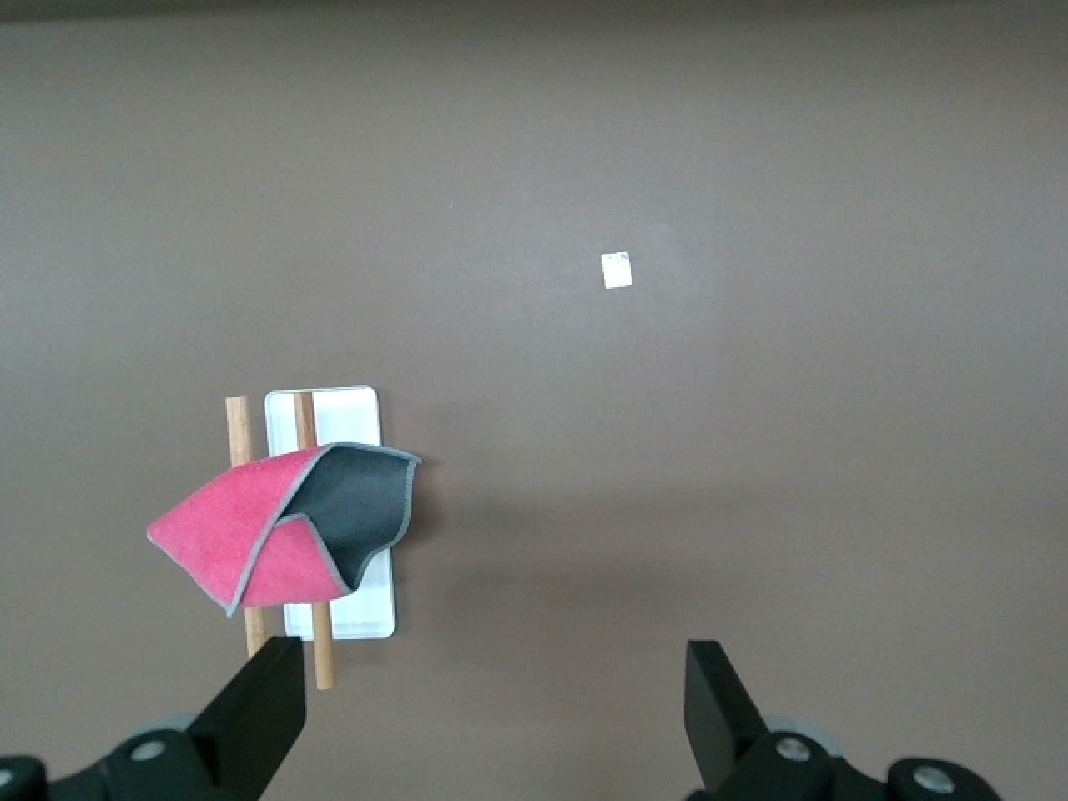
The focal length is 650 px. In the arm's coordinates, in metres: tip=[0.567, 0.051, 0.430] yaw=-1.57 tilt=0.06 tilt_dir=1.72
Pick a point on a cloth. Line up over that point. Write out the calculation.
Cloth: pixel (284, 526)
Where the gripper would land: (556, 428)
Error right in the picture ≈ -0.198 m
Error up in the picture ≈ -0.051 m
Picture right, in the arm's axes = (cos(yaw), sin(yaw)) = (cos(-1.57), sin(-1.57)) = (0.001, -1.000)
Picture up, in the arm's axes = (-sin(yaw), cos(yaw)) = (1.000, 0.001)
Move = error right × picture right + error up × picture up = -0.198 × (0.001, -1.000) + (-0.051) × (1.000, 0.001) = (-0.051, 0.198) m
Goal = tip + move = (0.567, 0.051) + (-0.051, 0.198) = (0.516, 0.249) m
Distance to move = √((-0.051)² + 0.198²) = 0.204 m
Already lined up (within 0.02 m)? 0.204 ≥ 0.02, so no
